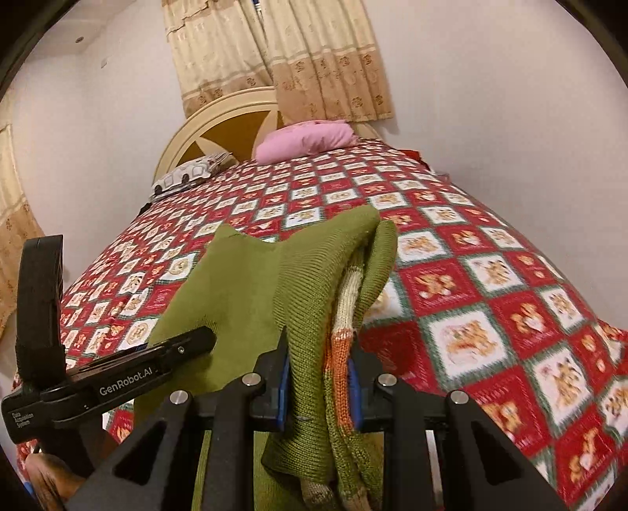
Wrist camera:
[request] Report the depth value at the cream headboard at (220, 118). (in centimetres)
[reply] Somewhere near 138.0cm.
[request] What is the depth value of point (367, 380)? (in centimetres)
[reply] Around 7.6cm.
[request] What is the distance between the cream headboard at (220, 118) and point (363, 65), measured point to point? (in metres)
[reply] That's roughly 1.074m.
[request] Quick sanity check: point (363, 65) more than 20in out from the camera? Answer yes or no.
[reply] Yes.
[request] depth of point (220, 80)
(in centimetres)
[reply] Point (220, 80) sits about 124.3cm away.
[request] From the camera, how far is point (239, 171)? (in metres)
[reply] It's roughly 1.212m from the lens.
